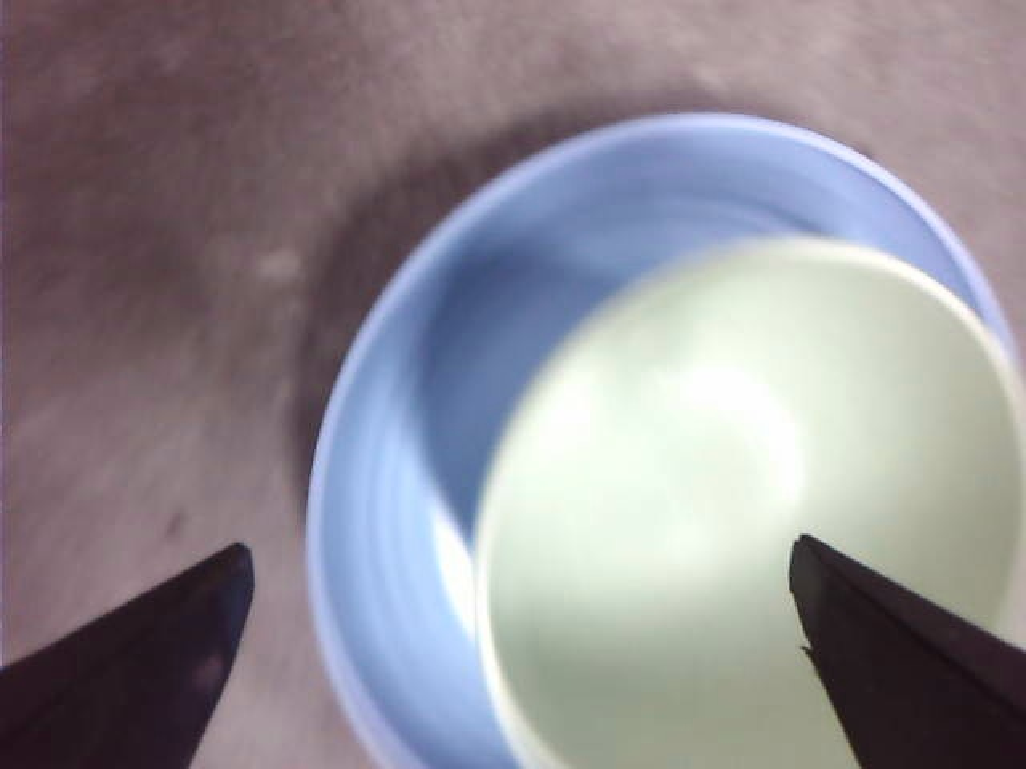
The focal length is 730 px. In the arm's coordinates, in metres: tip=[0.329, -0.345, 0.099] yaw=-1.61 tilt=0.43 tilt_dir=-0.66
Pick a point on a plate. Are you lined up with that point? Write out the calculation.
Plate: pixel (401, 479)
Spot straight below the gripper: (495, 526)
Offset right in the picture ≈ -0.015 m
Offset up in the picture ≈ 0.005 m
Picture right, in the arm's axes = (cos(yaw), sin(yaw)) = (cos(-1.61), sin(-1.61)) = (-0.039, -0.999)
Picture up, in the arm's axes = (-sin(yaw), cos(yaw)) = (0.999, -0.039)
Move = offset right × picture right + offset up × picture up = -0.015 × (-0.039, -0.999) + 0.005 × (0.999, -0.039) = (0.006, 0.015) m
Target = tip + move = (0.329, -0.345) + (0.006, 0.015) = (0.335, -0.330) m
Distance to move = √(0.006² + 0.015²) = 0.016 m
Lined up (within 0.02 m)? 0.016 < 0.02, so yes
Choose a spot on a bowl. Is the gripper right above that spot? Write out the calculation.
Bowl: pixel (736, 513)
Spot straight below the gripper: (495, 526)
Offset right in the picture ≈ 0.080 m
Offset up in the picture ≈ -0.009 m
Picture right, in the arm's axes = (cos(yaw), sin(yaw)) = (cos(-1.61), sin(-1.61)) = (-0.039, -0.999)
Picture up, in the arm's axes = (-sin(yaw), cos(yaw)) = (0.999, -0.039)
Move = offset right × picture right + offset up × picture up = 0.080 × (-0.039, -0.999) + (-0.009) × (0.999, -0.039) = (-0.012, -0.080) m
Target = tip + move = (0.329, -0.345) + (-0.012, -0.080) = (0.317, -0.425) m
Distance to move = √((-0.012)² + (-0.080)²) = 0.081 m
Lined up (within 0.02 m)? 0.081 ≥ 0.02, so no
